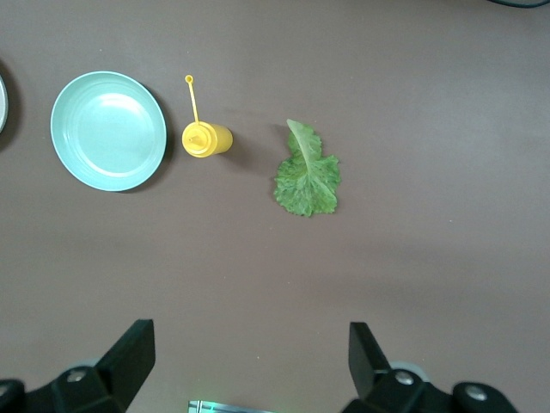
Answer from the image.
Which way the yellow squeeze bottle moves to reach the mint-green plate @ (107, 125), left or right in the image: left.
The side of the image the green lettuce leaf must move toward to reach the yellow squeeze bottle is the left.
